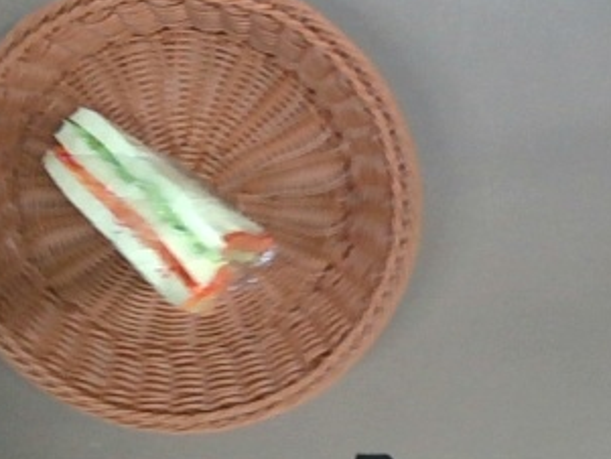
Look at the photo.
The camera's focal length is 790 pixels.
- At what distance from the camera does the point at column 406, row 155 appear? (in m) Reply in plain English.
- The depth of the point at column 406, row 155 is 0.489 m.
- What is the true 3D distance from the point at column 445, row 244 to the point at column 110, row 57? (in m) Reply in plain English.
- The direct distance between the point at column 445, row 244 and the point at column 110, row 57 works out to 0.257 m.
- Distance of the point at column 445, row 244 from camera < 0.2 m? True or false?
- False.
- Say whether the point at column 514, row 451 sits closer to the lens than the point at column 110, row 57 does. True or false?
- False.
